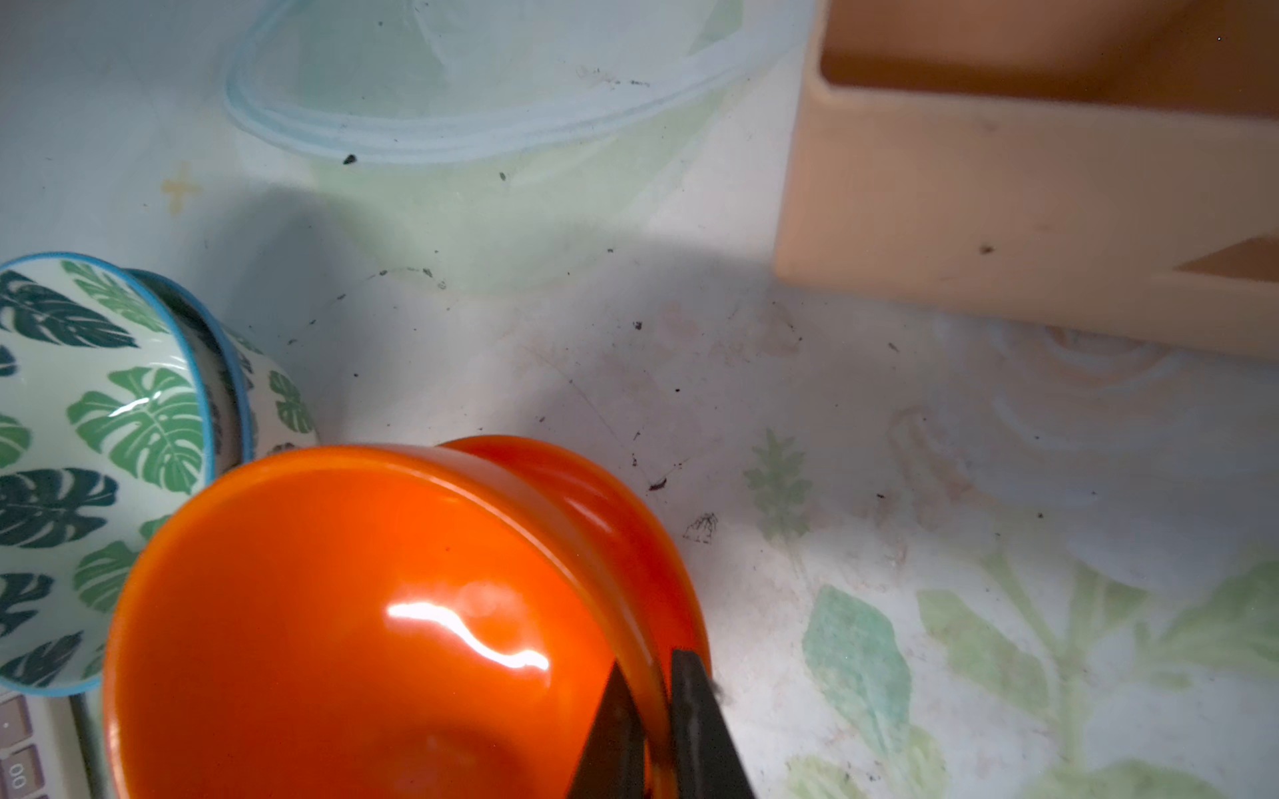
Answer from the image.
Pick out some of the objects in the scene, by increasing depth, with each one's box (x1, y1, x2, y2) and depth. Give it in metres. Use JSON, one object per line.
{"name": "leaf patterned bowl", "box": [129, 270, 254, 475], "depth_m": 0.137}
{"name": "leaf patterned bowl", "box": [223, 326, 318, 459], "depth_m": 0.151}
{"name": "clear plastic lid", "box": [226, 0, 811, 163], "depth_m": 0.196}

